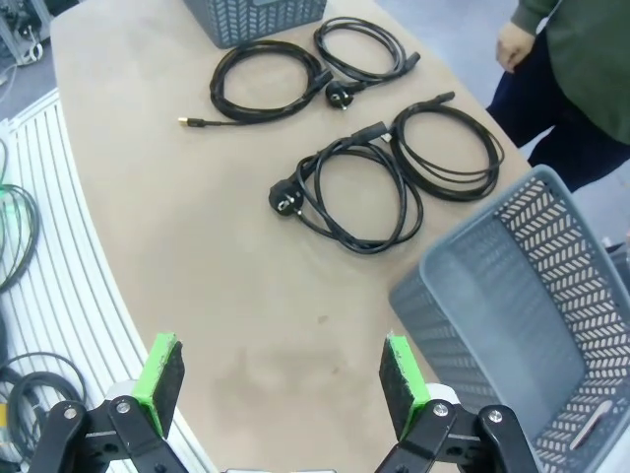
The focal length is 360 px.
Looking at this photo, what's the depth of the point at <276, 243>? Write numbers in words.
forty-one centimetres
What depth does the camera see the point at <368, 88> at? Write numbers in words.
fifty centimetres
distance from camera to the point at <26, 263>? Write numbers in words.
fifty centimetres
